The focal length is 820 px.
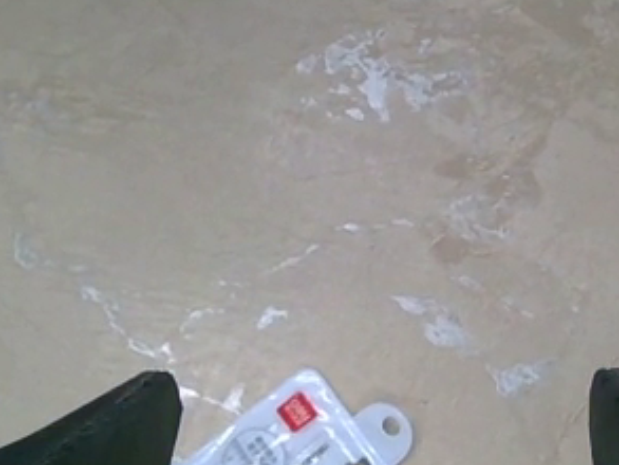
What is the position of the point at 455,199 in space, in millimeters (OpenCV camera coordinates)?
(65, -14, 360)

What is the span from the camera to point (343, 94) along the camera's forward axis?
376 millimetres

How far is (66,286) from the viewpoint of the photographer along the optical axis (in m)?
0.362

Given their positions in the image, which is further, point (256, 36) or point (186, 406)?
point (256, 36)

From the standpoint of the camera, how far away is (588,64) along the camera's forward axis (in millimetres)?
371

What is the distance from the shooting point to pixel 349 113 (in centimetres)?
37.3

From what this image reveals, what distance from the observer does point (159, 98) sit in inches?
15.01

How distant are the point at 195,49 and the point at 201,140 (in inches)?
1.74

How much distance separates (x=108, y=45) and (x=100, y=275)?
0.107 m

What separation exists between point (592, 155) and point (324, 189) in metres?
0.122

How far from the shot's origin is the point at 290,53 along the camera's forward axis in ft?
1.256

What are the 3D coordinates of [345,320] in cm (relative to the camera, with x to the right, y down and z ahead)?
(1.6, 3.7, 35.0)

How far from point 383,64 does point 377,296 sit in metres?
0.108

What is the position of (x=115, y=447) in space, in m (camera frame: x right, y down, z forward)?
(-0.027, 0.030, 0.119)

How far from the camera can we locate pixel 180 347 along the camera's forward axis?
1.154 feet

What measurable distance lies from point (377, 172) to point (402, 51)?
0.060 metres

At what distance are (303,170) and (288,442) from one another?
11.7cm

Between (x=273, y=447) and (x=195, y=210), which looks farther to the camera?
(x=195, y=210)

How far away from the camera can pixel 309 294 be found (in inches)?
13.93

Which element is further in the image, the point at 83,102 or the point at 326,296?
the point at 83,102

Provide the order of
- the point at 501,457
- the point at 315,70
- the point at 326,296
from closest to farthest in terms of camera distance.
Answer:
1. the point at 501,457
2. the point at 326,296
3. the point at 315,70

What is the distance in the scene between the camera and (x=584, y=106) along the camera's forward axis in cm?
36.6

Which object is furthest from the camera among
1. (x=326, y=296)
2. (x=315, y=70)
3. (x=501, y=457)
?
(x=315, y=70)
